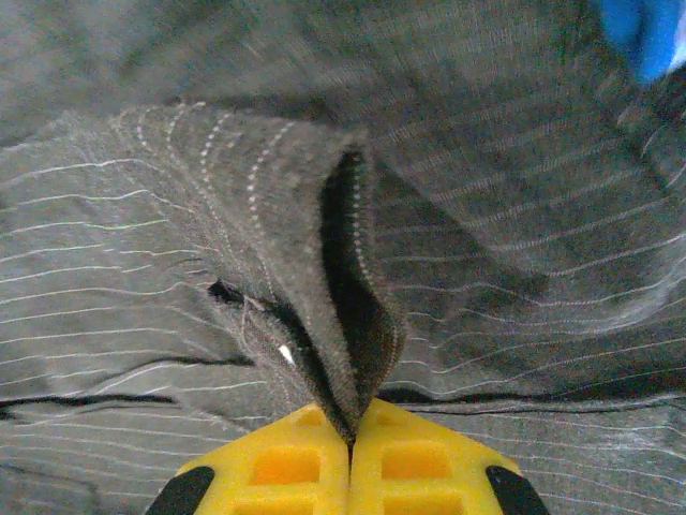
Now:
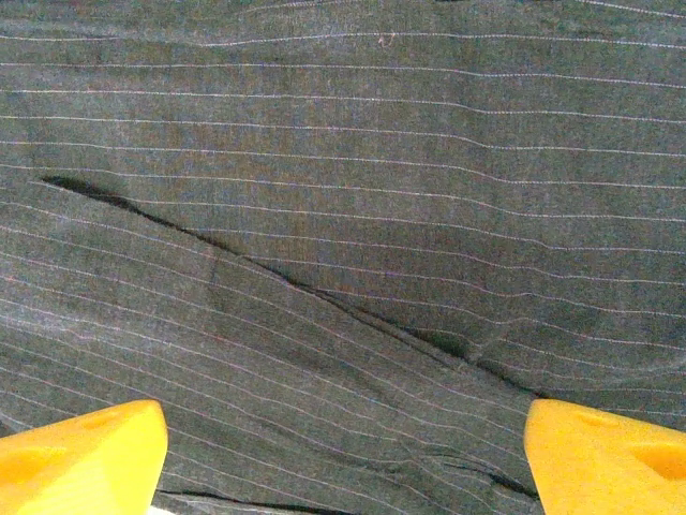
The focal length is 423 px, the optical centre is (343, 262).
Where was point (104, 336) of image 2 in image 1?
out of view
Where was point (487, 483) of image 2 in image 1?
out of view
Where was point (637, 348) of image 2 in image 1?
out of view
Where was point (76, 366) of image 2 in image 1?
out of view
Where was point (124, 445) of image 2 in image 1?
on the gripper
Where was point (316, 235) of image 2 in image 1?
hidden
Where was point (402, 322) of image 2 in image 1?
out of view
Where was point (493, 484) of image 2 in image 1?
out of view
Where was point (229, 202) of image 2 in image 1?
hidden
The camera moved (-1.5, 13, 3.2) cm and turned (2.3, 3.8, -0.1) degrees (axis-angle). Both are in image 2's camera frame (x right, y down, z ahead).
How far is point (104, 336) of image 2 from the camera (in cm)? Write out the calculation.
Match in image 1: out of view, so can't triangulate
Depth by eye ≈ 20.3 cm
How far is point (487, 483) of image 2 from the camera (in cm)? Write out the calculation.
Match in image 1: out of view, so can't triangulate
Depth by eye ≈ 20.3 cm
